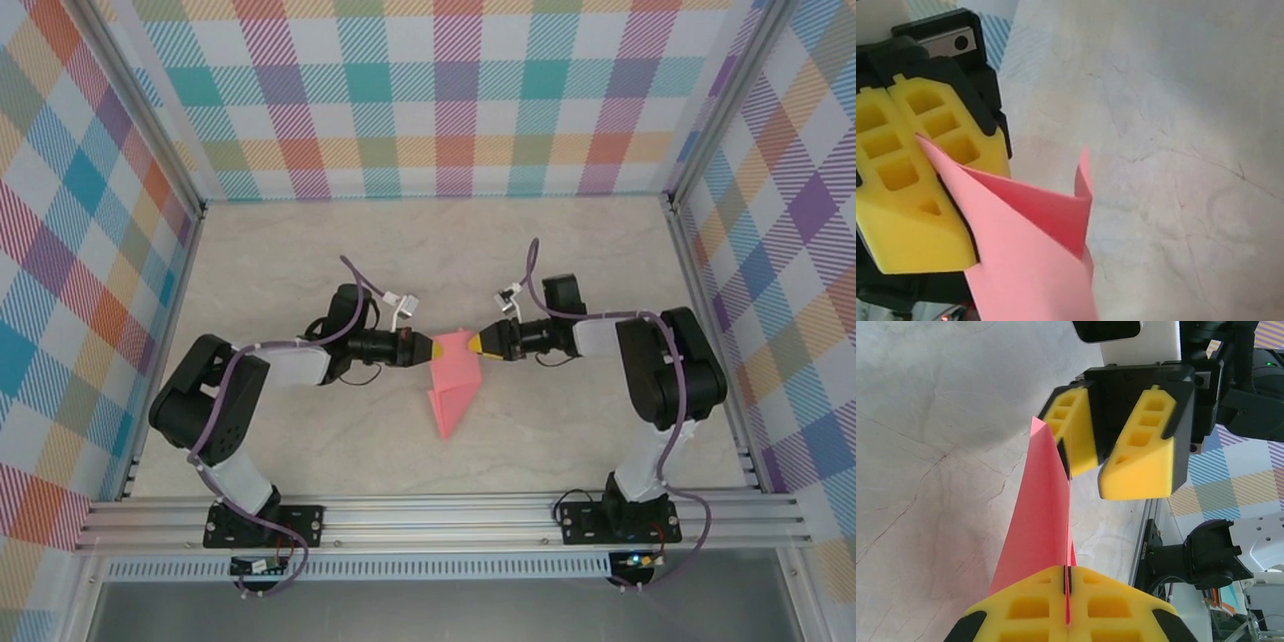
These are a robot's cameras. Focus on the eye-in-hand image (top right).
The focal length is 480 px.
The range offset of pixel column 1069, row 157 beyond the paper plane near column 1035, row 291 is 251 mm.
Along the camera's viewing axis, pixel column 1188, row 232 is 211 mm out.
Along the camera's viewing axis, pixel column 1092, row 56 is 361 mm out.
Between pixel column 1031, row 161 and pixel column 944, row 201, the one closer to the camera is pixel column 944, row 201.
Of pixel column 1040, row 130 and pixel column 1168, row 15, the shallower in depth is pixel column 1168, row 15.
